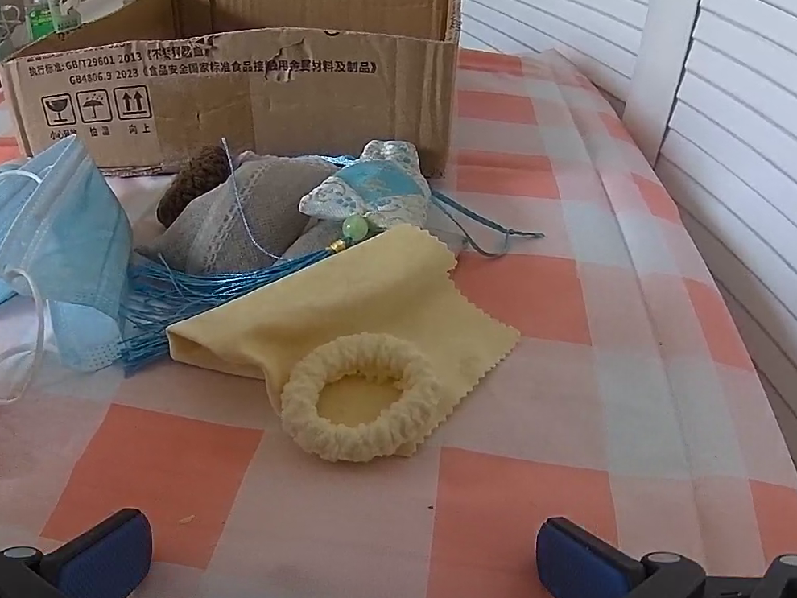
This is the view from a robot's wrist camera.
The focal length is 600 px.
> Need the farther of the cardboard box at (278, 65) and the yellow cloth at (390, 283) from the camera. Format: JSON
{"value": "cardboard box"}
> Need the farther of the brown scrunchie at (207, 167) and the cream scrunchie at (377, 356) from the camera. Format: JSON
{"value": "brown scrunchie"}
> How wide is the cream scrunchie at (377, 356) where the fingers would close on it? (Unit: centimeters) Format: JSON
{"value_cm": 4.7}
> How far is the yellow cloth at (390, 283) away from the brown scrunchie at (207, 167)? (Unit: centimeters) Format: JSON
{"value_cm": 11.0}
